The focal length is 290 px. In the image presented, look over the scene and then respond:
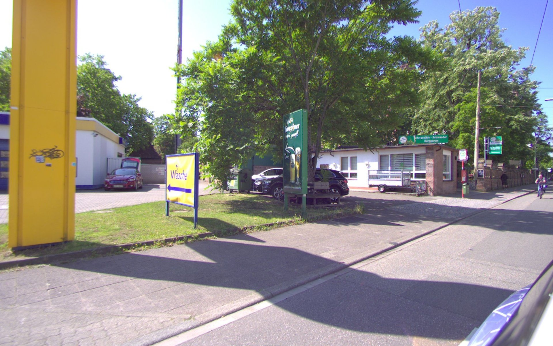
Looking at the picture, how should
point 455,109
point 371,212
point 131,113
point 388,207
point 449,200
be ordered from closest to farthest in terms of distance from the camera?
point 371,212 → point 388,207 → point 449,200 → point 455,109 → point 131,113

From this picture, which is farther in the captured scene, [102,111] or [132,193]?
[102,111]

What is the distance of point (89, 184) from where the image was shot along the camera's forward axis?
18481 millimetres

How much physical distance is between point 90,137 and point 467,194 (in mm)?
26310

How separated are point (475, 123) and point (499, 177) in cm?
591

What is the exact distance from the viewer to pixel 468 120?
98.4 feet

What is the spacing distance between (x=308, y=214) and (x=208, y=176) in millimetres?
3771

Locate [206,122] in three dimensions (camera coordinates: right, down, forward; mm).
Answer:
(-2198, -1528, 9554)

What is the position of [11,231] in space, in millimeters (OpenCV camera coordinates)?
(-4182, 955, 4577)

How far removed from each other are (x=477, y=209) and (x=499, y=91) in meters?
30.8

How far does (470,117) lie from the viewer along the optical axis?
3044 cm

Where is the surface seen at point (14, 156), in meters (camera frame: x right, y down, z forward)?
(-4.17, -0.21, 4.62)

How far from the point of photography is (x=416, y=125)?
49194mm

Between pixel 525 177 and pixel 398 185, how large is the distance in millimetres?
42170

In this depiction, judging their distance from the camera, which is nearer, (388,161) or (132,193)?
(132,193)

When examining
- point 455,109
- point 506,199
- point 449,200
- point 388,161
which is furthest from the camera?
point 455,109

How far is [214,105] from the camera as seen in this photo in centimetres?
956

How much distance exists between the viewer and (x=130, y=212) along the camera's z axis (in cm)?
823

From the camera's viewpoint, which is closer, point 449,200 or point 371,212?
point 371,212

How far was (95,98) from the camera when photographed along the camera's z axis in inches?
1449

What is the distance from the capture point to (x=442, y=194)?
19.9 m

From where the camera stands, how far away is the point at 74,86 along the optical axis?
16.9ft

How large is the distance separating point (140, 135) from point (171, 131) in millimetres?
32235
